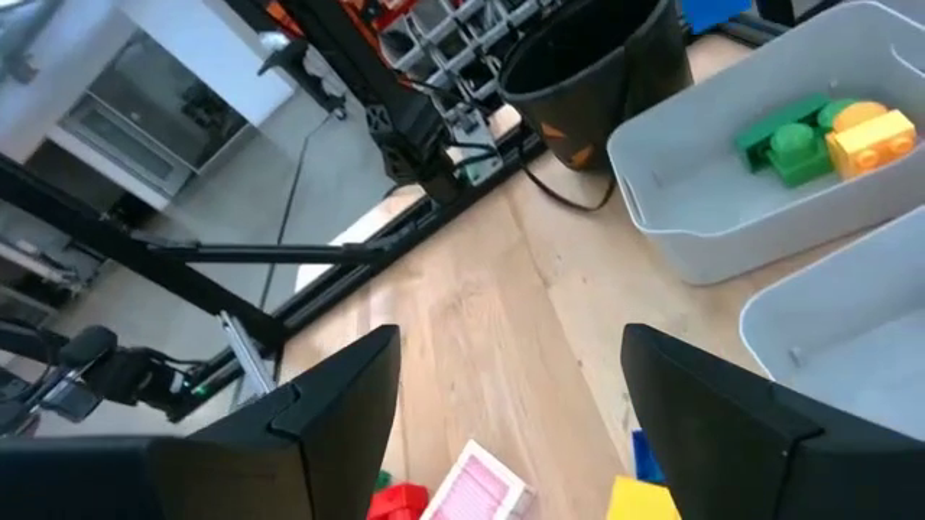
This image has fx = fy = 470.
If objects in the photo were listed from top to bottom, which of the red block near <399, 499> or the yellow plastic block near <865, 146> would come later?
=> The red block.
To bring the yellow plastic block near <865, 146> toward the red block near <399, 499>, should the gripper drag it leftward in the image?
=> Yes.
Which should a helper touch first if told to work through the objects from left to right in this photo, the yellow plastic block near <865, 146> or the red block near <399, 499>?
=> The red block.
